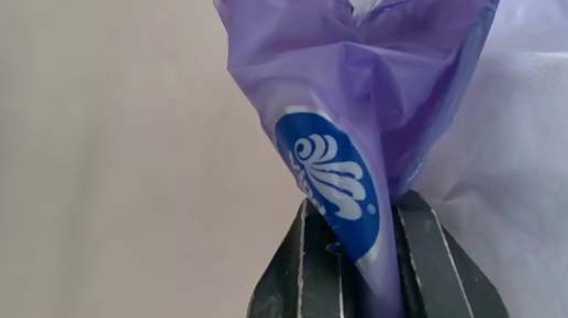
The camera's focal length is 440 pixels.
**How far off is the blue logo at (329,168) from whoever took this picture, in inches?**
2.5

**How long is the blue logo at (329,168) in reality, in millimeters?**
22

